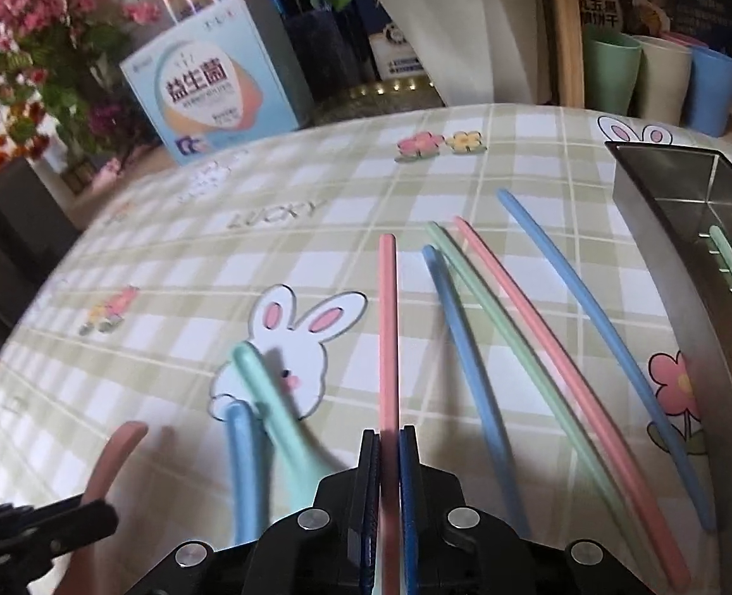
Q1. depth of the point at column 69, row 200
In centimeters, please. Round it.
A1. 95

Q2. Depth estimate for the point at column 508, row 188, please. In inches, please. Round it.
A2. 10

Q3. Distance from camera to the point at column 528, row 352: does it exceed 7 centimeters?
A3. Yes

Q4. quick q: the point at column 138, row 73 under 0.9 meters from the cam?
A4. Yes

